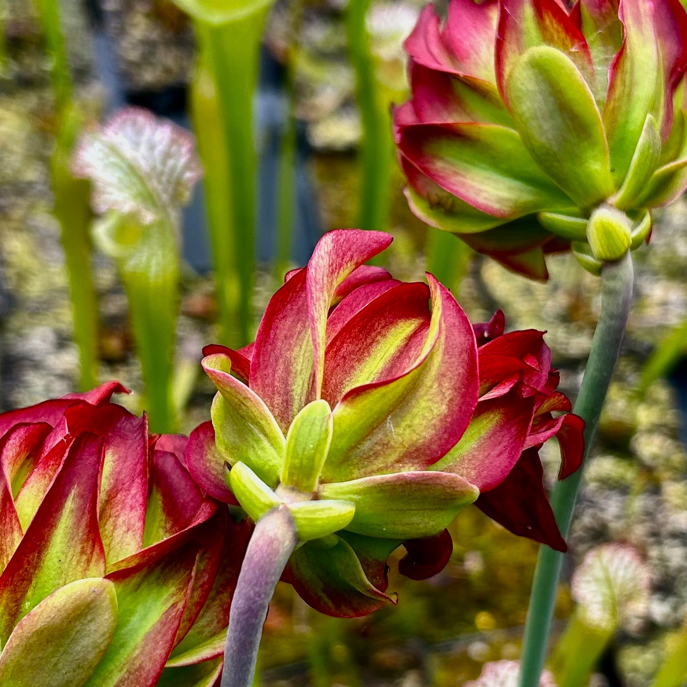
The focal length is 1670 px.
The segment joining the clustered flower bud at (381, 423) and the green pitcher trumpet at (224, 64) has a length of 8.5 in.
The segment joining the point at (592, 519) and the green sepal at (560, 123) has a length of 15.7 in.
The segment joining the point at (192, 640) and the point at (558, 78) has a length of 5.2 in.
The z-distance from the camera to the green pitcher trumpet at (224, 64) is 19.4 in.
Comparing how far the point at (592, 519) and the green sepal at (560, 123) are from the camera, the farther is the point at (592, 519).
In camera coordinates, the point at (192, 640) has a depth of 12.6 in.
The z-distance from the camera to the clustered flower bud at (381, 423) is 12.2 in.
